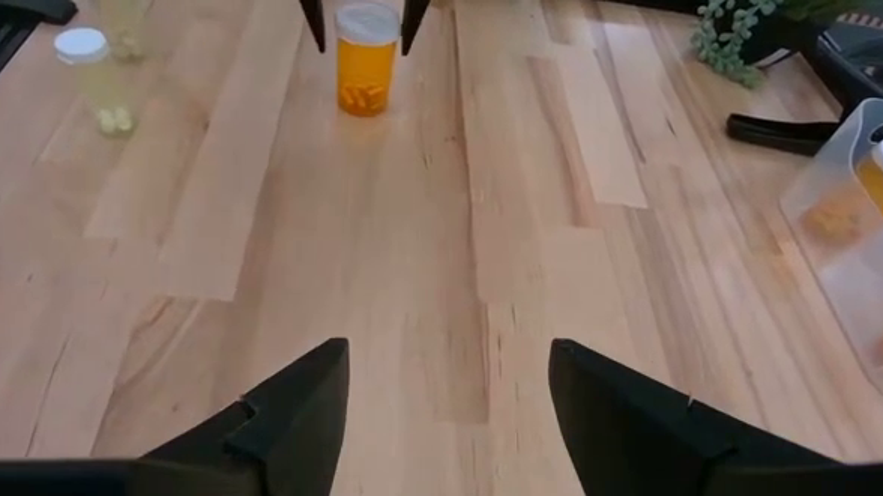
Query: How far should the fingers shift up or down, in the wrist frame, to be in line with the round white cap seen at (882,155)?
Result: Roughly 0.018 m up.
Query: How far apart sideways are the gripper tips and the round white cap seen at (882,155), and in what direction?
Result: It comes to 0.292 m to the right.
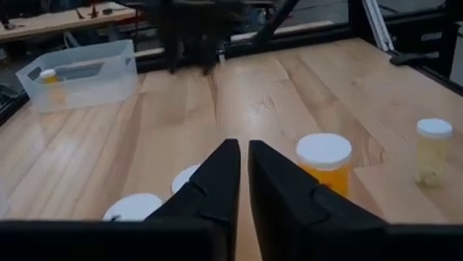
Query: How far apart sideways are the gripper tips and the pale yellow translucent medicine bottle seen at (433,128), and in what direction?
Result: It comes to 0.180 m to the right.
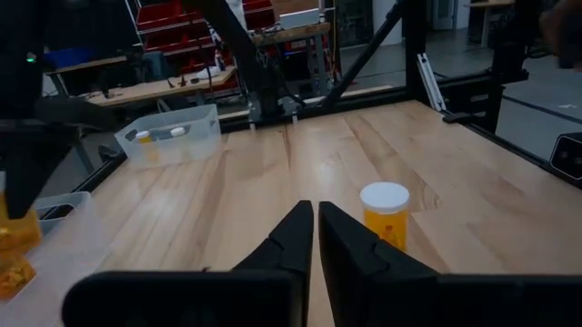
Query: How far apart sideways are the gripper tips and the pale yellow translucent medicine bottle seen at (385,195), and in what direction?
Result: It comes to 0.078 m to the right.
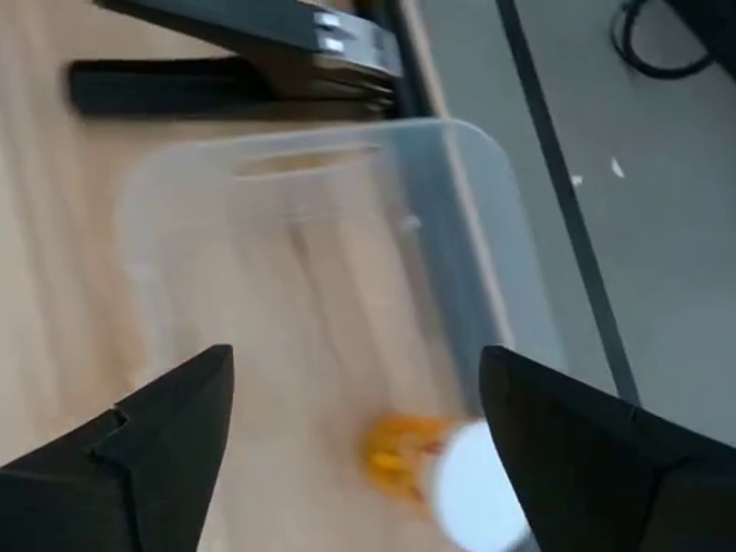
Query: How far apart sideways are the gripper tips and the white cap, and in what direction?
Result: It comes to 0.044 m to the right.
